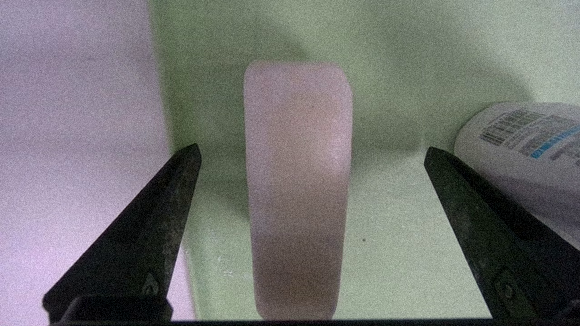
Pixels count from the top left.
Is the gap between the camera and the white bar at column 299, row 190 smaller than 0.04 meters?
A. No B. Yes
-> A
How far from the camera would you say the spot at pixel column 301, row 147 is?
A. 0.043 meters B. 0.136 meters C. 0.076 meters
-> C
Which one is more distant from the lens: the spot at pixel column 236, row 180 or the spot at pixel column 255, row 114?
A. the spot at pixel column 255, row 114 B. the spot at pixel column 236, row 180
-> B
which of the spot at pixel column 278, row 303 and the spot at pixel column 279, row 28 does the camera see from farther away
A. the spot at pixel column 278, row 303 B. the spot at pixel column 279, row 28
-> B
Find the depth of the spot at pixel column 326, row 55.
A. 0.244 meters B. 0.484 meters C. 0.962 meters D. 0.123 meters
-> D
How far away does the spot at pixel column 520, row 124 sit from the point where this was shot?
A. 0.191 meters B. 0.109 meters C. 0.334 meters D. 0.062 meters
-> B
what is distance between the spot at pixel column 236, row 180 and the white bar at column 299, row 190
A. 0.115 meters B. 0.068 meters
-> B
